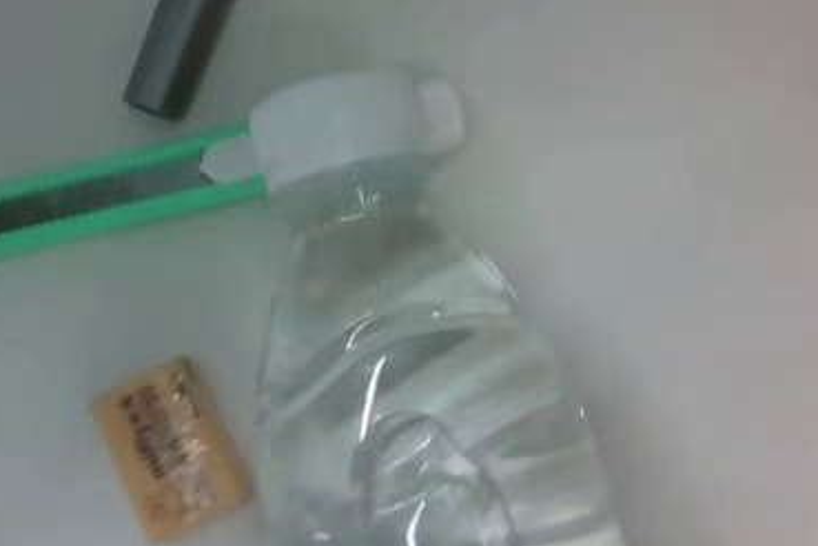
Question: What's the z-distance of the eraser at (162,431) from the camera?
(A) 42.1 cm
(B) 26.6 cm
(C) 16.9 cm
Answer: (B)

Question: Tell me the width of the eraser at (162,431) in the real world.
Answer: 2.2 cm.

